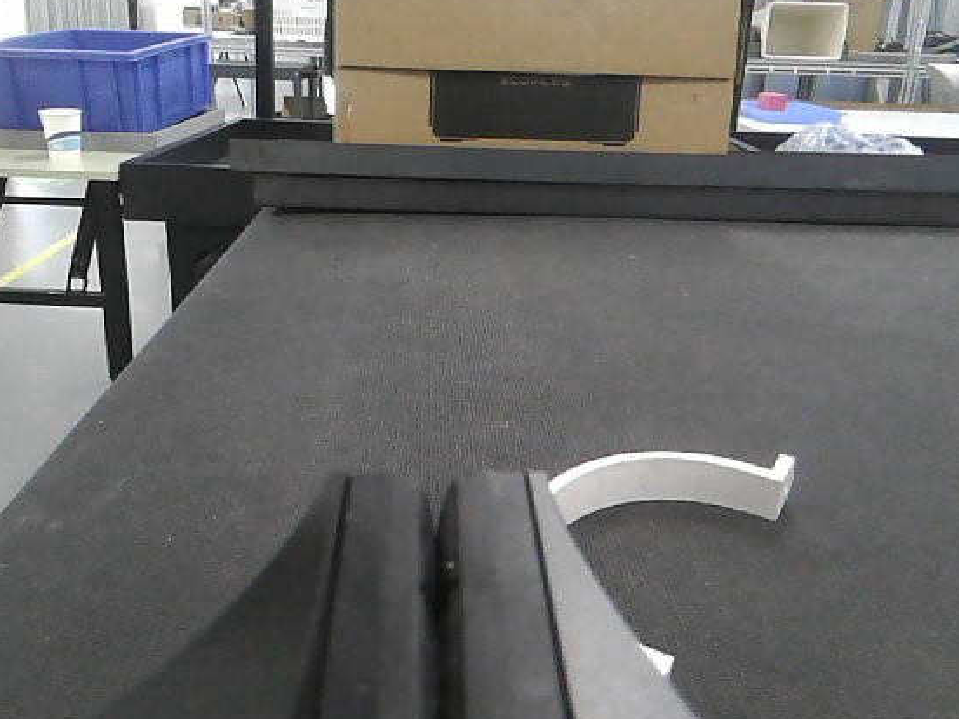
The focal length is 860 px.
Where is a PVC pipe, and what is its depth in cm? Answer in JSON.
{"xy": [669, 479], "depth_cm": 42.4}
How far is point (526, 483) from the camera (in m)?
0.11
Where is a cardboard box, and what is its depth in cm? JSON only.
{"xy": [536, 49], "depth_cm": 95.5}
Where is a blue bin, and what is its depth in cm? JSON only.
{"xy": [93, 77], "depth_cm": 150.1}
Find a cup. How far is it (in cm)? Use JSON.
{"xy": [60, 129], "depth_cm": 142.6}
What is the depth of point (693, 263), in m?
0.82
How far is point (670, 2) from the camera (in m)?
0.94
